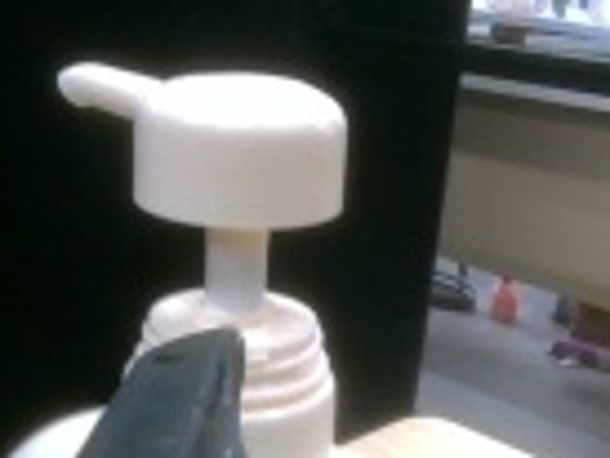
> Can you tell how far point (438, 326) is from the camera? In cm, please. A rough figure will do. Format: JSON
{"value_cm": 248}
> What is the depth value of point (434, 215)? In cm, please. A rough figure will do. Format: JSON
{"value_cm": 138}
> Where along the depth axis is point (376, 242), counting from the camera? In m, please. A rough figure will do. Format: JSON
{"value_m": 1.42}
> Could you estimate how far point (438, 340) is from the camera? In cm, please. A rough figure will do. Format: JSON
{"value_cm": 239}
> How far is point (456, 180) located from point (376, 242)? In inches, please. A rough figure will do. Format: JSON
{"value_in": 22}
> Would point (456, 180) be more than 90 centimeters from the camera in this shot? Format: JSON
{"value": true}
